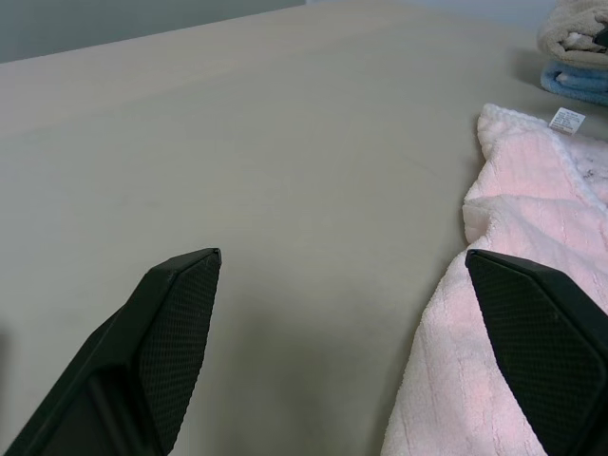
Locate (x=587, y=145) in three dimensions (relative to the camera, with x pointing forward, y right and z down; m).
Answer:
(0.298, 0.227, -0.067)

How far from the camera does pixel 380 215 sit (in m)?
0.240

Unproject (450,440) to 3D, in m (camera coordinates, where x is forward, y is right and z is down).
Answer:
(0.129, 0.051, 0.074)

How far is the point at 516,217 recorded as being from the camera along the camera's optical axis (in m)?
0.213

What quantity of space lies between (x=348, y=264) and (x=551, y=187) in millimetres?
149

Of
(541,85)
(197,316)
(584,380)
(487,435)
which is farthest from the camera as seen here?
(541,85)

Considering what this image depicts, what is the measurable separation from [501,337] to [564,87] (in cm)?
39.4

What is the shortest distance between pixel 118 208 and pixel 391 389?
0.187 metres

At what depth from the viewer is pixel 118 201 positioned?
23.6 cm

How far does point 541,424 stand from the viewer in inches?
2.81

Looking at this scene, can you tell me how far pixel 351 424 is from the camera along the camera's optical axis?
5.69 inches

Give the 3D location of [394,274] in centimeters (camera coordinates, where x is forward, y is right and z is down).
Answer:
(20.4, 4.9, 2.4)

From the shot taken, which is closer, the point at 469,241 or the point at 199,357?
the point at 199,357

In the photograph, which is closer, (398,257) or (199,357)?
(199,357)

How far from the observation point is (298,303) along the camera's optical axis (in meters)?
0.184

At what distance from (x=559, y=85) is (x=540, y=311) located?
1.318 feet

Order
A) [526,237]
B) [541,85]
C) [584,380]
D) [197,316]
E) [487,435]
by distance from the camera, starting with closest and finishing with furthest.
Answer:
[584,380] → [197,316] → [487,435] → [526,237] → [541,85]

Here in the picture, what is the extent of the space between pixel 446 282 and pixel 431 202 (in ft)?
0.262

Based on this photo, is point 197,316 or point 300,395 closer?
point 197,316

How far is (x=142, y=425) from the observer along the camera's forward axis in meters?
0.062

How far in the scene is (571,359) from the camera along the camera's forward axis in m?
0.064

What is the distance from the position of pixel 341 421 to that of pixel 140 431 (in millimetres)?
102

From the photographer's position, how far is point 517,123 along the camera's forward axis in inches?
11.55
